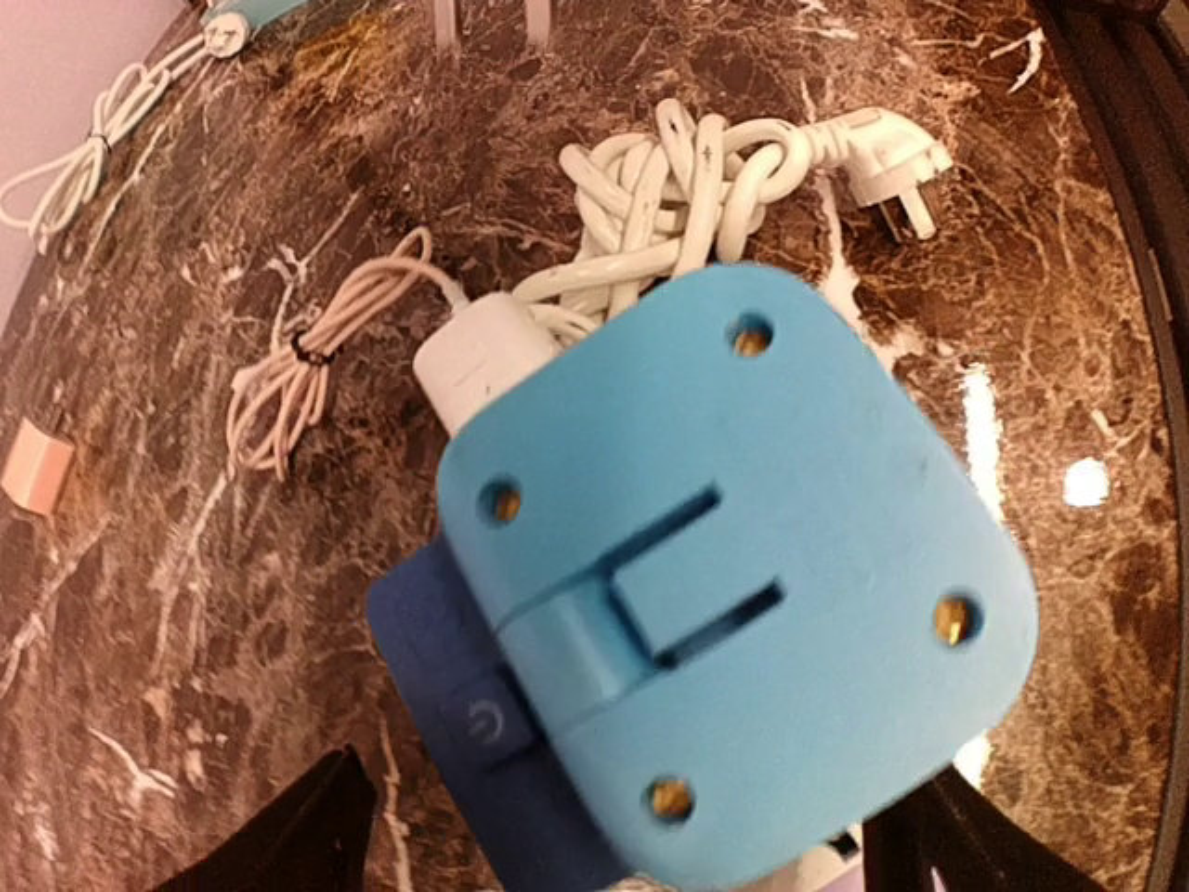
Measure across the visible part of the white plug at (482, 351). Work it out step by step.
Actual size ≈ 2.5 cm
Edges: (427, 395), (529, 315)
Apparent size = √((529 - 427)² + (395 - 315)²) = 130 px
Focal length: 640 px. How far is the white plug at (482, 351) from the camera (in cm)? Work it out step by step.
Depth = focal length × actual size / apparent size = 640 × 2.5 / 130 = 12.3 cm
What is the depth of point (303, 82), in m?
0.315
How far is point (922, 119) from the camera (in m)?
0.193
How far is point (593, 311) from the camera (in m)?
0.168
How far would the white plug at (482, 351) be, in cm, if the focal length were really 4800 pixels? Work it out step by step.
Depth = focal length × actual size / apparent size = 4800 × 2.5 / 130 = 92.3 cm
